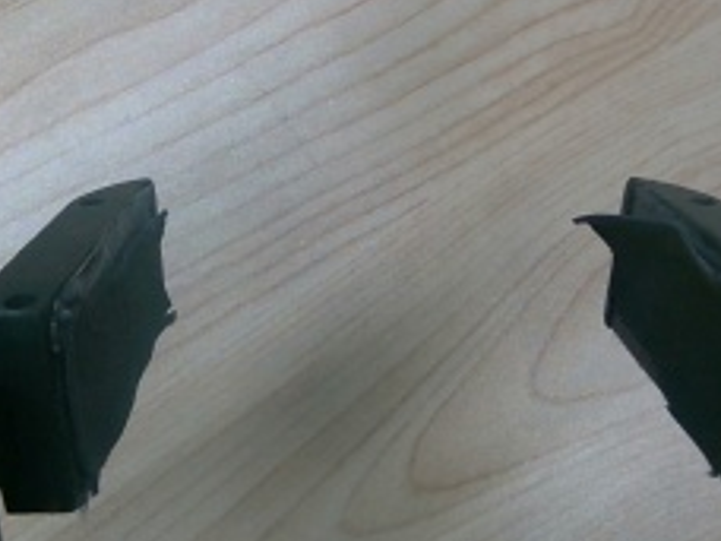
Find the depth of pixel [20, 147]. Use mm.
Its depth is about 146 mm.
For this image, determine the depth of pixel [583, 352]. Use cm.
Close to 14 cm.
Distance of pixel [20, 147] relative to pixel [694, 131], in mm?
Around 149 mm.
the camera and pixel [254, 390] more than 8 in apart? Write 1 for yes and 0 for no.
0
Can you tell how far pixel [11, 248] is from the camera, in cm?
Pixel [11, 248] sits about 14 cm away.
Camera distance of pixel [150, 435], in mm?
Somewhere near 136 mm.
